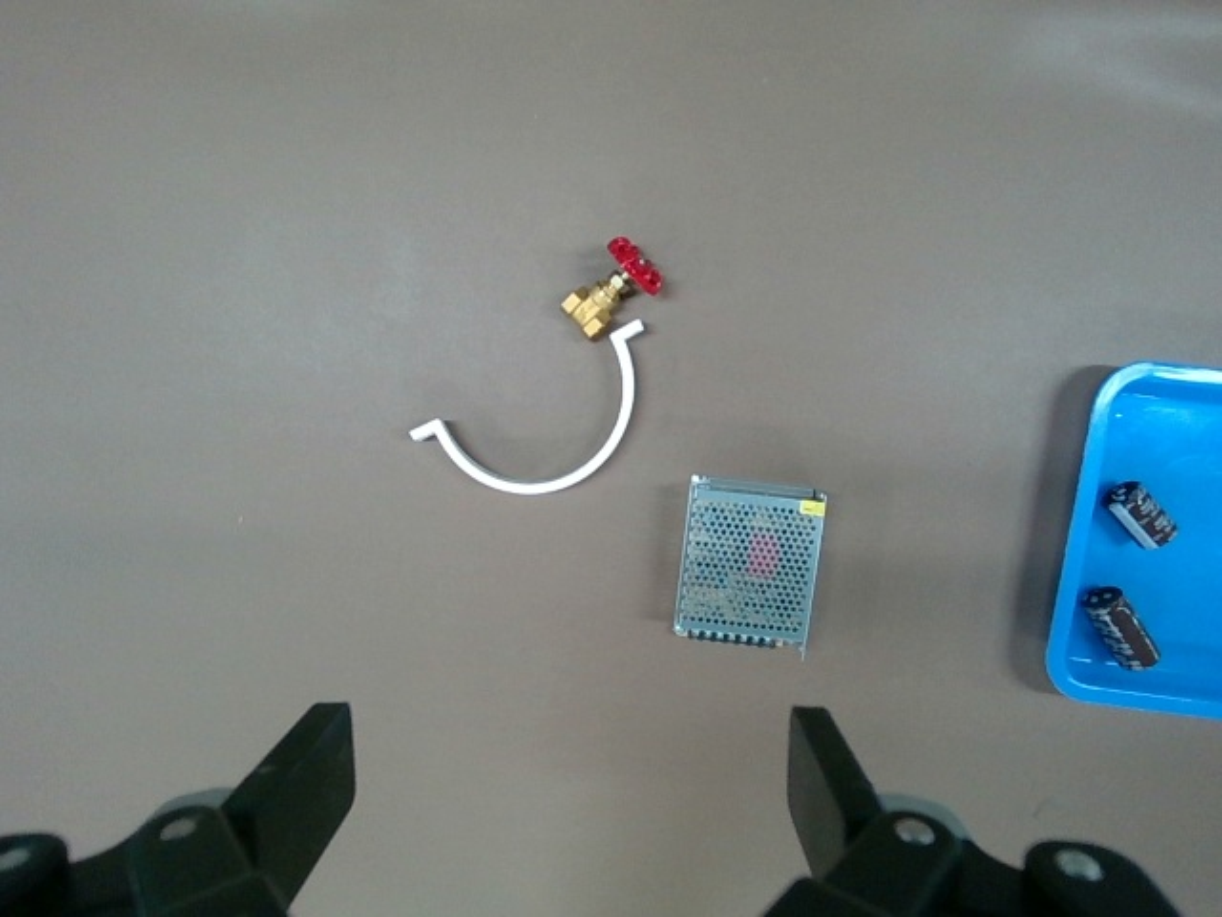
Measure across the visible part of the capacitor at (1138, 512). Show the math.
True size ~ 5.6 cm
Edge pixels: (1115, 486), (1166, 543)
Size in the image = sqrt((1166 - 1115)**2 + (543 - 486)**2) = 76 px
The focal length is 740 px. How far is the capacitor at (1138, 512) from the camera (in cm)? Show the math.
Depth = focal length * true size / size in the image = 740 * 5.6 / 76 = 54.5 cm
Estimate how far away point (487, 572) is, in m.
0.606
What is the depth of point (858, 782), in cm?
12.0
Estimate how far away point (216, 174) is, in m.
0.579
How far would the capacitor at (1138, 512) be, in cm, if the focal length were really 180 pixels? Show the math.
Depth = focal length * true size / size in the image = 180 * 5.6 / 76 = 13.3 cm
